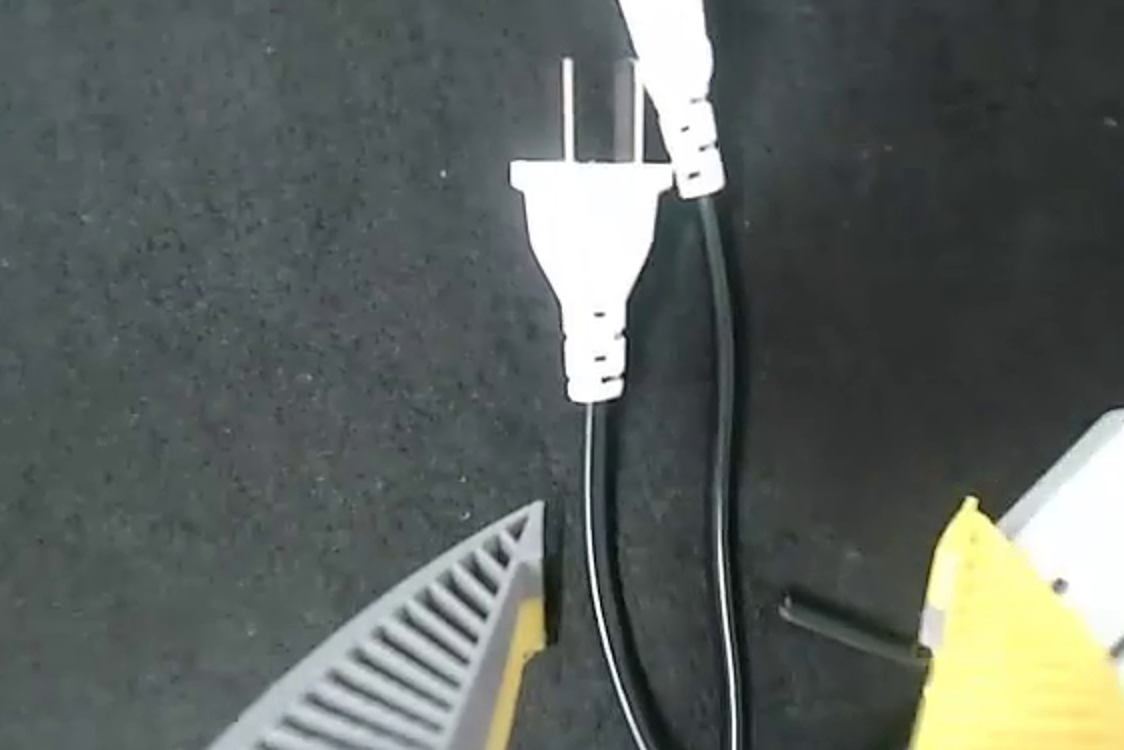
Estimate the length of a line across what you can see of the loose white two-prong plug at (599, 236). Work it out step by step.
Actual size ≈ 1.9 cm
Opposite edges: (526, 219), (650, 249)
Size in pixels = √((650 − 526)² + (249 − 219)²) = 128 px
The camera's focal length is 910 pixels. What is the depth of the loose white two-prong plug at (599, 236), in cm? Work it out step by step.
Distance from the camera = focal length × actual size / size in pixels = 910 × 1.9 / 128 = 13.5 cm
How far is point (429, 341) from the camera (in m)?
0.15
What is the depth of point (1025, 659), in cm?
8.5
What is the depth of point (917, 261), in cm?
14.4
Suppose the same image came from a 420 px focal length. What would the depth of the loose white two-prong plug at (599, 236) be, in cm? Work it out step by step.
Distance from the camera = focal length × actual size / size in pixels = 420 × 1.9 / 128 = 6.2 cm
